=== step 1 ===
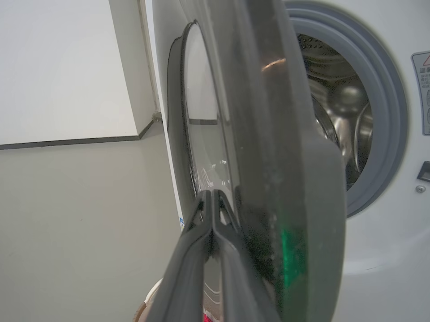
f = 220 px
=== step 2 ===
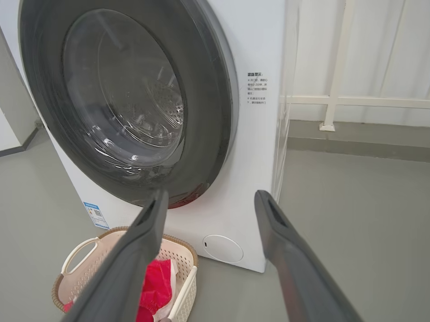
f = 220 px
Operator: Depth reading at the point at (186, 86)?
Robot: 0.35 metres or so.
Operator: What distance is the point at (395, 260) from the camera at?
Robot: It's roughly 0.59 metres from the lens.
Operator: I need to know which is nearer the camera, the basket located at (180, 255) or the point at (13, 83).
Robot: That would be the basket located at (180, 255).
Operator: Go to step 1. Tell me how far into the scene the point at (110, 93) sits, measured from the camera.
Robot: Roughly 1.40 metres from the viewpoint.
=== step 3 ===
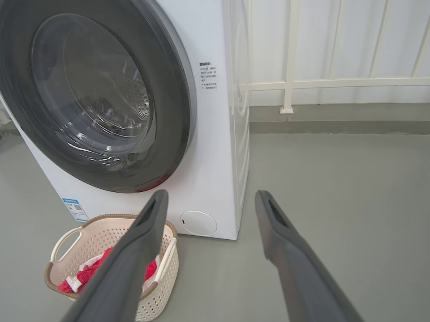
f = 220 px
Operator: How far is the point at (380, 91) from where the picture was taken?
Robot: Its depth is about 1.29 metres.
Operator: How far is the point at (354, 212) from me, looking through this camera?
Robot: The camera is 0.72 metres from the point at (354, 212).
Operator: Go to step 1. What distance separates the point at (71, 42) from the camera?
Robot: About 1.27 metres from the camera.
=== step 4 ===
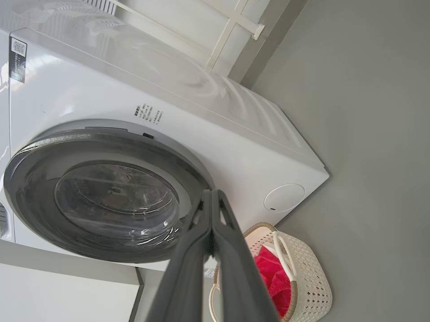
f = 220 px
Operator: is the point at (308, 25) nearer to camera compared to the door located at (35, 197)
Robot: no
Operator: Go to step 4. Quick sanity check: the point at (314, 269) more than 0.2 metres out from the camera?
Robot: yes
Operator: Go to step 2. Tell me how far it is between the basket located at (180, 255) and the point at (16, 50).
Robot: My estimate is 0.60 metres.
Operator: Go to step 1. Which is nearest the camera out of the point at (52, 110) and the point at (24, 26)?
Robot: Pretty sure it's the point at (24, 26).
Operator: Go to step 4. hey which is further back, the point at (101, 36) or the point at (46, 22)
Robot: Looks like the point at (101, 36).
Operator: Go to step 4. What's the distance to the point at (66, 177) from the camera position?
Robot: Around 0.46 metres.
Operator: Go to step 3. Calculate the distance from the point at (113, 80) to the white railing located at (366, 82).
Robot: Roughly 1.24 metres.
